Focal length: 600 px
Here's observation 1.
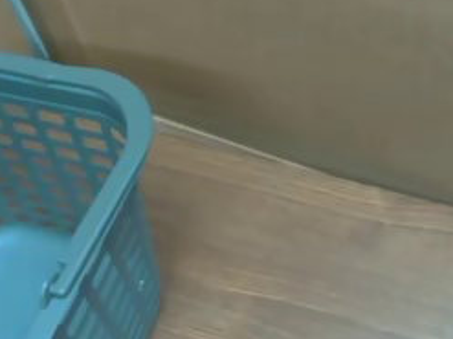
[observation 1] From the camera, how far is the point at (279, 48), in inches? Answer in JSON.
{"estimate_in": 24.6}
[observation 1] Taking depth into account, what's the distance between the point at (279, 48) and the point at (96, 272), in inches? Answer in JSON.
{"estimate_in": 12.8}
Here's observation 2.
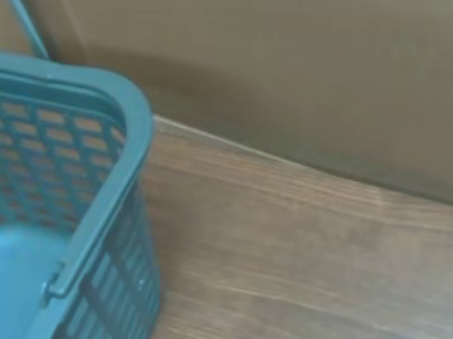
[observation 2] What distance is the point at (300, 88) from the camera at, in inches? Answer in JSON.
{"estimate_in": 26.0}
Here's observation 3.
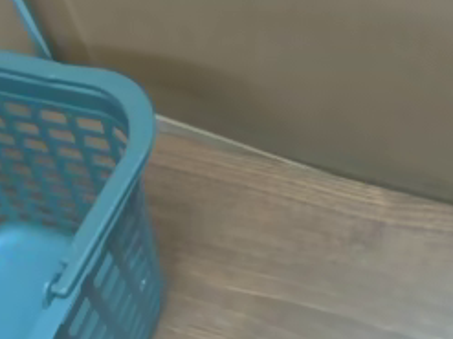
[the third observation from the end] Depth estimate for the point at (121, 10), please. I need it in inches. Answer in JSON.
{"estimate_in": 27.6}
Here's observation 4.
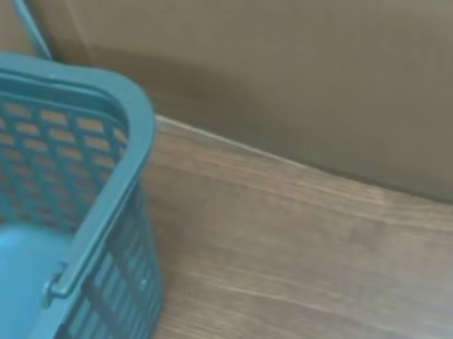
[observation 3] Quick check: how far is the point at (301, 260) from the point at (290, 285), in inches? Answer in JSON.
{"estimate_in": 1.2}
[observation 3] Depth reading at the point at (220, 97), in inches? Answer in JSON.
{"estimate_in": 29.5}
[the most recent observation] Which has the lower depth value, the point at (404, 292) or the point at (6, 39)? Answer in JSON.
{"estimate": "point at (404, 292)"}
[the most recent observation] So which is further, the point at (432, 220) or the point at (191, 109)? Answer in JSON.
{"estimate": "point at (191, 109)"}
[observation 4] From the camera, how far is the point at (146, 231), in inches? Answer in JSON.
{"estimate_in": 20.1}
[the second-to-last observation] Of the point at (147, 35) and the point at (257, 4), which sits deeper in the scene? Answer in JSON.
{"estimate": "point at (147, 35)"}
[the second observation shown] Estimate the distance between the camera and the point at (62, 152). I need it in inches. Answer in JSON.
{"estimate_in": 22.1}
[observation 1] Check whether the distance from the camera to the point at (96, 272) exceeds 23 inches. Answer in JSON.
{"estimate": false}
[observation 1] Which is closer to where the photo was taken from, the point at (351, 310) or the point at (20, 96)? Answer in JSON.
{"estimate": "point at (20, 96)"}
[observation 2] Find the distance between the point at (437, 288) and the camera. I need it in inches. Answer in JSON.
{"estimate_in": 24.3}
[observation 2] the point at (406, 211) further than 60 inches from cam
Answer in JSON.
{"estimate": false}
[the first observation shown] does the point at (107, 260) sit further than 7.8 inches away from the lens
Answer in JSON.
{"estimate": true}
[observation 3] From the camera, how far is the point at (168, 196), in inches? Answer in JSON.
{"estimate_in": 29.2}
